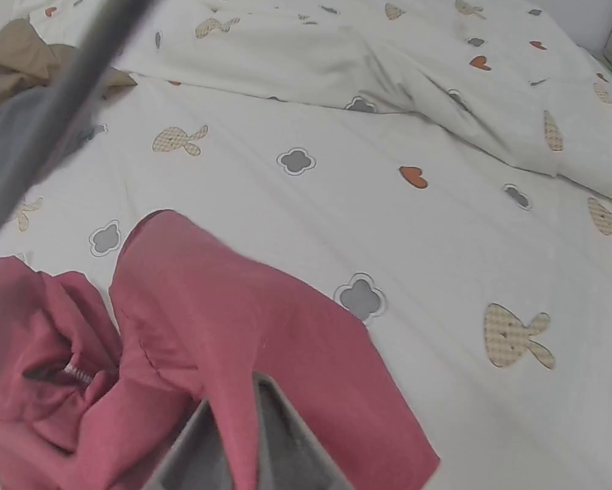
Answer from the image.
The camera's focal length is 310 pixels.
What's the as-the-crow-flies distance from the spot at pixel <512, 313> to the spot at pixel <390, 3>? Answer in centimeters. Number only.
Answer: 64.2
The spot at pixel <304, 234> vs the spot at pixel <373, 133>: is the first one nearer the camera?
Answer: yes
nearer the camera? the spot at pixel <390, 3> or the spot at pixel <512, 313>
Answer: spot at pixel <512, 313>
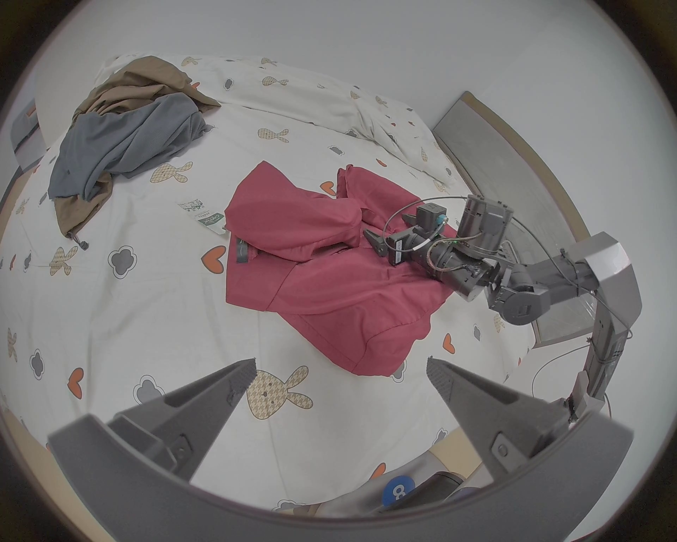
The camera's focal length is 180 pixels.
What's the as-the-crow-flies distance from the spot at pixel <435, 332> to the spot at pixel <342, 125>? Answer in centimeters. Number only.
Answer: 63.3
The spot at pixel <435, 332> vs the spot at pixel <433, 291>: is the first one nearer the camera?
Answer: no
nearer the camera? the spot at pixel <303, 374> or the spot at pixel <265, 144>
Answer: spot at pixel <303, 374>
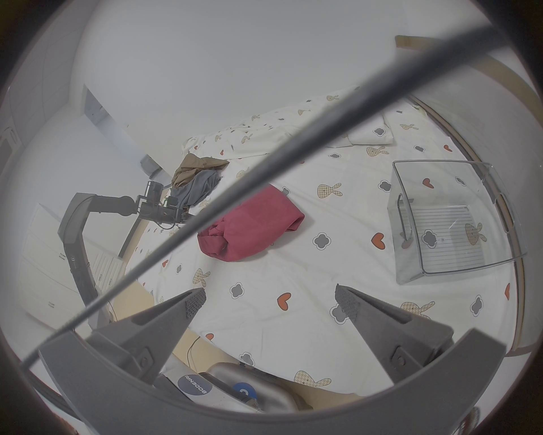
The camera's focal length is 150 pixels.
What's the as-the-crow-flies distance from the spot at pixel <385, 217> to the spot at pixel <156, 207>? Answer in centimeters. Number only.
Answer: 66.5
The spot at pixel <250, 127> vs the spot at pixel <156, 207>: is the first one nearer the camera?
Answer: no
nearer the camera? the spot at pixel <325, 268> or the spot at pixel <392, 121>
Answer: spot at pixel <325, 268>
